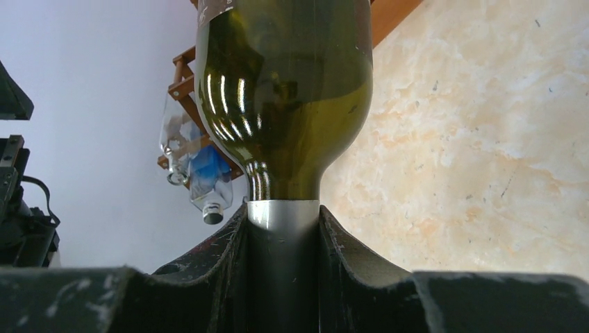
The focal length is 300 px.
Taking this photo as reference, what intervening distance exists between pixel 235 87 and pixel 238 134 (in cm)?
1.6

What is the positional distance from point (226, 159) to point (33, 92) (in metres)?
0.43

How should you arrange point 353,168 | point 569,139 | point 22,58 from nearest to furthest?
point 569,139, point 353,168, point 22,58

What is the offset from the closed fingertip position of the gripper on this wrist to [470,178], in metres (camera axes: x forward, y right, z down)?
(0.104, 0.153, -0.012)

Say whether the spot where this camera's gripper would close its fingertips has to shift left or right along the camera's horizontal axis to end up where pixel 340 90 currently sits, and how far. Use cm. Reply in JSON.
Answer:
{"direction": "right", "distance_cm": 2.0}

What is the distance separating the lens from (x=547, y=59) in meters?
0.21

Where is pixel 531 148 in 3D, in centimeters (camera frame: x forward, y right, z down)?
(21.4, 17.0, -1.5)

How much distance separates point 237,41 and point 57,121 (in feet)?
2.42

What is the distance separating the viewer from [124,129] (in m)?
0.70

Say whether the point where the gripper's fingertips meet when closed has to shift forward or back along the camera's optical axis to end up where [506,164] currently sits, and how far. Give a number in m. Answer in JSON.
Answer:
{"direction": "forward", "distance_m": 0.078}

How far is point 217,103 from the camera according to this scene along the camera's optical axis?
0.10 metres

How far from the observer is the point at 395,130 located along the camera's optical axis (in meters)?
0.34

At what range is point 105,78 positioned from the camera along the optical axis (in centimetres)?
65.5

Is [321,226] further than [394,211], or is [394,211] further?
[394,211]

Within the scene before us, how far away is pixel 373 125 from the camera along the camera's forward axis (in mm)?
381

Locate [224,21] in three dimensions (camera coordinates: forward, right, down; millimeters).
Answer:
(99, -23, -49)

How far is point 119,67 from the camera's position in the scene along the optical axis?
25.98 inches

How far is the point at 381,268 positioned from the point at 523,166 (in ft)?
0.67

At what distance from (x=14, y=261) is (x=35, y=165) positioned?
406mm

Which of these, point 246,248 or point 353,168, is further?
point 353,168

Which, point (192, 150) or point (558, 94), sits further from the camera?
point (192, 150)

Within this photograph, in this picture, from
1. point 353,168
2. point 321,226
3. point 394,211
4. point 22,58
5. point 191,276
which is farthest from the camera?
point 22,58

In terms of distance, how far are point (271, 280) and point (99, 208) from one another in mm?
777

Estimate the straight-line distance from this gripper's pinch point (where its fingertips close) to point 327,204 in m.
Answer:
0.31

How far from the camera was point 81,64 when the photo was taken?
24.92 inches

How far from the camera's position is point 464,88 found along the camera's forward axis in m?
0.27

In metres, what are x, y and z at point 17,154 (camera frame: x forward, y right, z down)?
(0.285, -0.266, -0.014)
